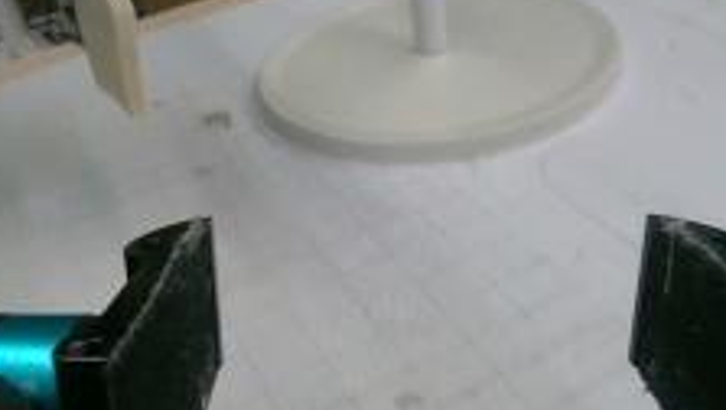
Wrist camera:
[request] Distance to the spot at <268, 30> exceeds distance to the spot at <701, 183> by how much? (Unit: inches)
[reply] 8.6 in
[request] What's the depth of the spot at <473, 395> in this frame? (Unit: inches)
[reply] 9.0 in
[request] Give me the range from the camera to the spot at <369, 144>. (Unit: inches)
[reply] 13.7 in
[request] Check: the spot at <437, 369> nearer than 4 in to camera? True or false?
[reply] false
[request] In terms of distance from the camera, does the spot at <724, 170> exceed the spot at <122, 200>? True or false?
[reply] false
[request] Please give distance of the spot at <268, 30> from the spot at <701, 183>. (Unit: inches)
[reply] 12.8 in
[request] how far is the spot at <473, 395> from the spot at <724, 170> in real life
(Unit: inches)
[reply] 6.3 in
